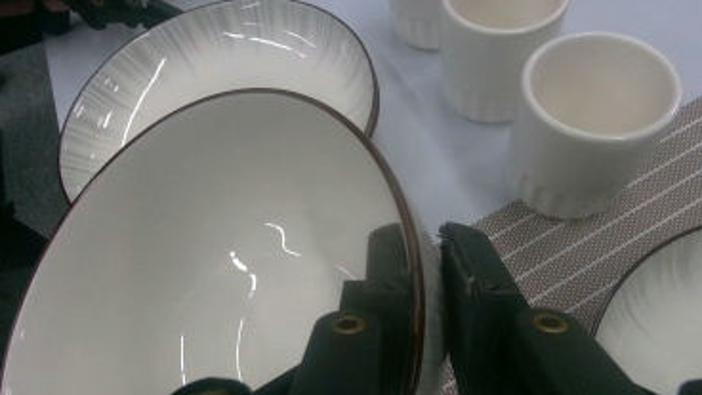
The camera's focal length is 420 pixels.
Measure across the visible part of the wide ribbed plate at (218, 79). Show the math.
Actual size: about 18.0 cm
Edge pixels: (67, 117), (367, 52)
Apparent size = sqrt((367 - 67)^2 + (117 - 52)^2) = 307 px
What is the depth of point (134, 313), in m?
0.136
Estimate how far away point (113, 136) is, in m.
0.253
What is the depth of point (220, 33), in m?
0.276
